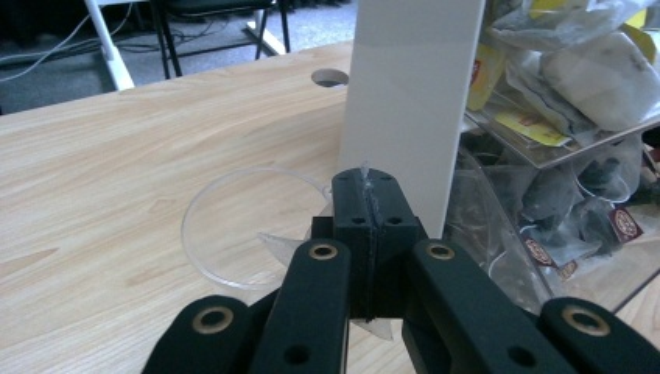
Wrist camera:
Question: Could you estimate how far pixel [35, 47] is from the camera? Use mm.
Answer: It's 1480 mm away.

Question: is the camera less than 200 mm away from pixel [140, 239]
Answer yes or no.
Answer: No

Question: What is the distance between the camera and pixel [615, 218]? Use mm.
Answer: Somewhere near 199 mm.

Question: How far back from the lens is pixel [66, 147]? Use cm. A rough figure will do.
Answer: 30 cm or so.

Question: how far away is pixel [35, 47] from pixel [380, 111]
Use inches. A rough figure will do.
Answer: approx 76 in

